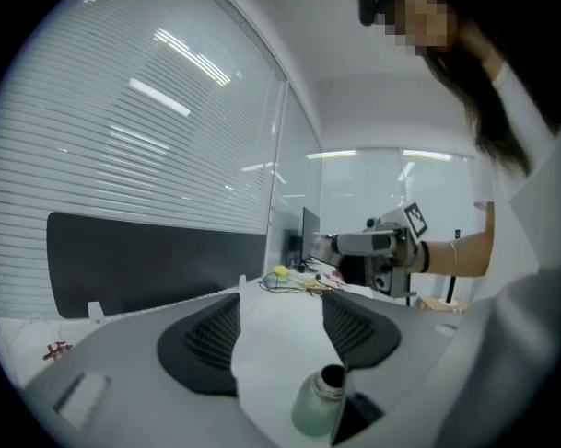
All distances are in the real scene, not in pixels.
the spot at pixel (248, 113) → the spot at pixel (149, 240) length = 68.8 centimetres
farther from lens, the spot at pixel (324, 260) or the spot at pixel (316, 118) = the spot at pixel (316, 118)
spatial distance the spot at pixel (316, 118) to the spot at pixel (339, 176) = 81.8 centimetres
